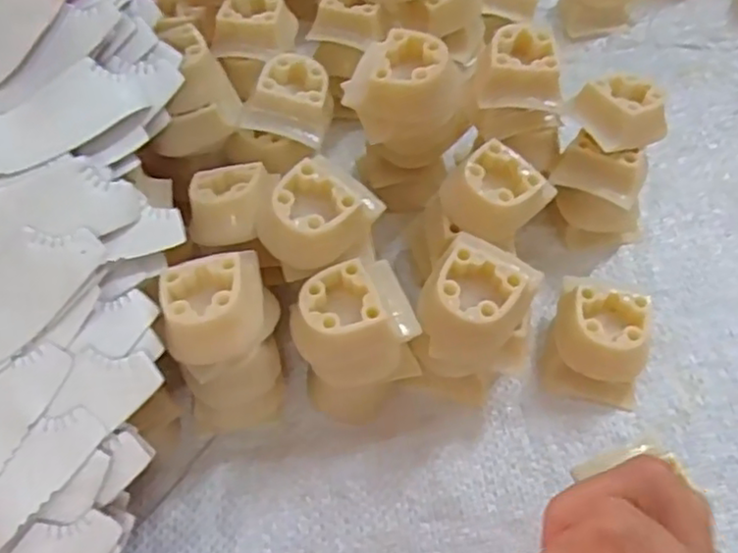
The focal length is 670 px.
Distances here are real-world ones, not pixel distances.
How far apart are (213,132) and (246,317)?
0.100m

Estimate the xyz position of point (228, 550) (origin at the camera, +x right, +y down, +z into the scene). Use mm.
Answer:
(-56, 108, 263)

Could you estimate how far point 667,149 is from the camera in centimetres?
37.1

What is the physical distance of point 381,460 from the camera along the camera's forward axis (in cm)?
28.2

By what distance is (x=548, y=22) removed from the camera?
440mm

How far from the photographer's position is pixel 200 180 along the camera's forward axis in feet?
0.941

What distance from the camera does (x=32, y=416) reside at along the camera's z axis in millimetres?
229

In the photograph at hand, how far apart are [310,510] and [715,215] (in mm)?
245

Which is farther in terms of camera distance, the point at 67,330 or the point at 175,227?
the point at 175,227

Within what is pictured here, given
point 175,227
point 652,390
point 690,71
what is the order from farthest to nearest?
point 690,71 > point 652,390 > point 175,227

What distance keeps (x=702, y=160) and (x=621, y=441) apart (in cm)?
17.1

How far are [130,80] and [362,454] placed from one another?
0.182 meters

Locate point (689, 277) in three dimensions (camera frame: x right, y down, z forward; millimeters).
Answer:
(152, 1, 325)

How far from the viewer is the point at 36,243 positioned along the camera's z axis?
0.237 meters

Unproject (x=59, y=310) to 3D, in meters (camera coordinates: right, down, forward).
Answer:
(-0.111, 0.012, 0.236)

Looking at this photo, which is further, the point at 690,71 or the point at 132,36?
the point at 690,71

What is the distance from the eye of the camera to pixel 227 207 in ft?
0.906

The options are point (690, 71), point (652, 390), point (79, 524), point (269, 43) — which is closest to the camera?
point (79, 524)

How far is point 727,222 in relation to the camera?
0.342 metres

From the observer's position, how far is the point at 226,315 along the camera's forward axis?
0.238 m

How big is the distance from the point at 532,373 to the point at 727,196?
0.487ft

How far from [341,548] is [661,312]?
7.12 inches

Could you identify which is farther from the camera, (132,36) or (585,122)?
(585,122)
